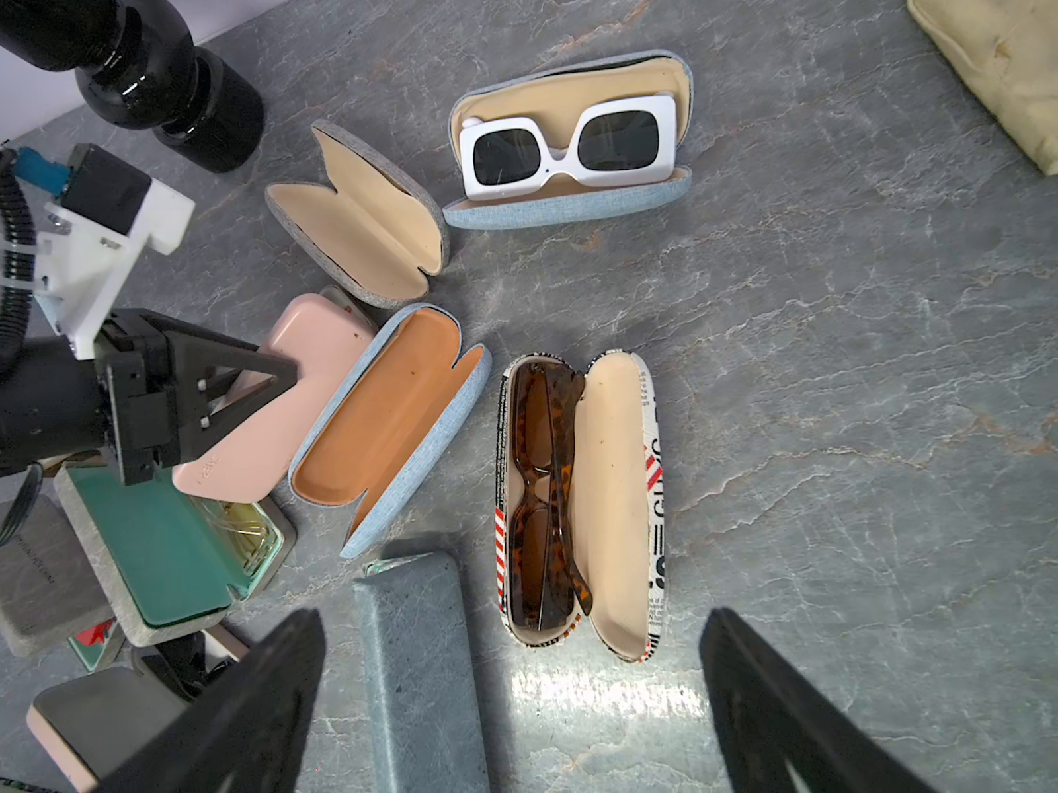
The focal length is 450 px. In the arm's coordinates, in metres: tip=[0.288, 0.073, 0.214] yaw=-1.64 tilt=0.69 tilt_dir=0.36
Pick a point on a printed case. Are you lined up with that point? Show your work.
Printed case: pixel (617, 495)
Spot straight below the gripper: (606, 528)
Error right in the picture ≈ 0.007 m
Error up in the picture ≈ 0.018 m
Picture right, in the arm's axes = (cos(yaw), sin(yaw)) = (cos(-1.64), sin(-1.64)) = (-0.069, -0.998)
Picture up, in the arm's axes = (-sin(yaw), cos(yaw)) = (0.998, -0.069)
Move = error right × picture right + error up × picture up = 0.007 × (-0.069, -0.998) + 0.018 × (0.998, -0.069) = (0.017, -0.008) m
Target = tip + move = (0.288, 0.073) + (0.017, -0.008) = (0.305, 0.065) m
Length of the move = √(0.017² + (-0.008)²) = 0.019 m
Lined up (within 0.02 m)? 0.019 < 0.02, so yes
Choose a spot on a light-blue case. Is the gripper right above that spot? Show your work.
Light-blue case: pixel (563, 205)
Spot straight below the gripper: (606, 528)
Error right in the picture ≈ -0.018 m
Error up in the picture ≈ 0.174 m
Picture right, in the arm's axes = (cos(yaw), sin(yaw)) = (cos(-1.64), sin(-1.64)) = (-0.069, -0.998)
Picture up, in the arm's axes = (-sin(yaw), cos(yaw)) = (0.998, -0.069)
Move = error right × picture right + error up × picture up = -0.018 × (-0.069, -0.998) + 0.174 × (0.998, -0.069) = (0.175, 0.006) m
Target = tip + move = (0.288, 0.073) + (0.175, 0.006) = (0.463, 0.079) m
Length of the move = √(0.175² + 0.006²) = 0.175 m
Lined up (within 0.02 m)? 0.175 ≥ 0.02, so no
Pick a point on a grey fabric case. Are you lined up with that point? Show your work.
Grey fabric case: pixel (365, 211)
Spot straight below the gripper: (606, 528)
Error right in the picture ≈ -0.193 m
Error up in the picture ≈ 0.224 m
Picture right, in the arm's axes = (cos(yaw), sin(yaw)) = (cos(-1.64), sin(-1.64)) = (-0.069, -0.998)
Picture up, in the arm's axes = (-sin(yaw), cos(yaw)) = (0.998, -0.069)
Move = error right × picture right + error up × picture up = -0.193 × (-0.069, -0.998) + 0.224 × (0.998, -0.069) = (0.237, 0.177) m
Target = tip + move = (0.288, 0.073) + (0.237, 0.177) = (0.525, 0.250) m
Length of the move = √(0.237² + 0.177²) = 0.296 m
Lined up (within 0.02 m)? 0.296 ≥ 0.02, so no
